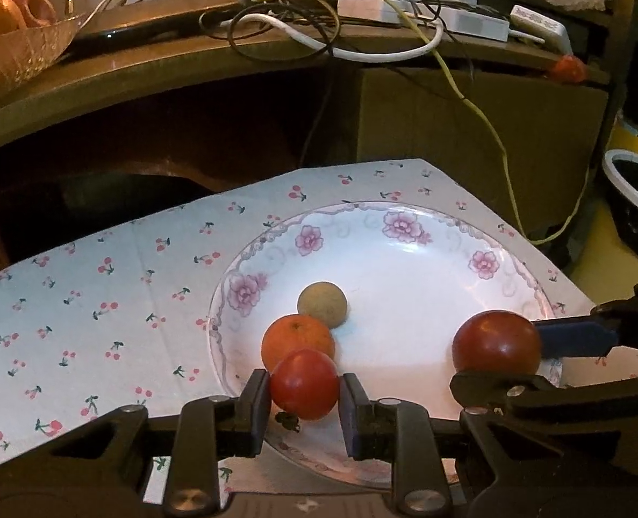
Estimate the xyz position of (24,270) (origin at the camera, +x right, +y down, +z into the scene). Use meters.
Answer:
(-0.236, 0.004, 0.259)

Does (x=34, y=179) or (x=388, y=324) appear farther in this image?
(x=34, y=179)

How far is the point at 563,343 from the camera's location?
0.156 m

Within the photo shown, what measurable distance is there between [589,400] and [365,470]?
9.2cm

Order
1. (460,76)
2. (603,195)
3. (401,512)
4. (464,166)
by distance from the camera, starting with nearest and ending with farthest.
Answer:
1. (401,512)
2. (460,76)
3. (464,166)
4. (603,195)

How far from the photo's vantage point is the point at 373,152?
14.81 inches

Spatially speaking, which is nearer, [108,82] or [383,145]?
[108,82]

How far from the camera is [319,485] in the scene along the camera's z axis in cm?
16.2

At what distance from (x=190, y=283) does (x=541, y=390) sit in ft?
0.703

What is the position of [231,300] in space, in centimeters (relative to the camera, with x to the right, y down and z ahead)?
(-4.6, 2.2, 20.8)

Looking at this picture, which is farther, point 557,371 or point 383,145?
point 383,145

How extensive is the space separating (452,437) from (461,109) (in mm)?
363

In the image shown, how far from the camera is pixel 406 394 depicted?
0.192 m

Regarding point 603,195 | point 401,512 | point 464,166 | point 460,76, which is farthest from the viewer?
point 603,195

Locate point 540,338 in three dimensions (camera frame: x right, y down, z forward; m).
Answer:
(0.104, 0.035, 0.163)

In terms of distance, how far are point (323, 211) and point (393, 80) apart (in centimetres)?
16.7

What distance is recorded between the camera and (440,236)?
25.4 cm

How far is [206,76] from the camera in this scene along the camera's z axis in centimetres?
25.7

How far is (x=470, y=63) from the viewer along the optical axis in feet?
1.132

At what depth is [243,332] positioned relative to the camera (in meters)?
0.202

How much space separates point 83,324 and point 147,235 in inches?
3.59

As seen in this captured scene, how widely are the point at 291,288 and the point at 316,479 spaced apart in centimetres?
11.2

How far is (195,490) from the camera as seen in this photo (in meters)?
0.059
